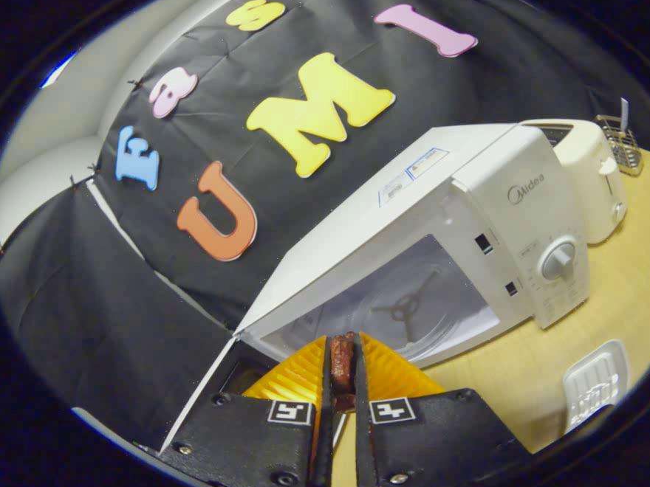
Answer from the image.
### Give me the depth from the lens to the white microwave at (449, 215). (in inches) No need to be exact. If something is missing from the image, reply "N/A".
about 6 in

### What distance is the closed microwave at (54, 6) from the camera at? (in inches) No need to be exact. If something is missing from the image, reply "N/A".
N/A

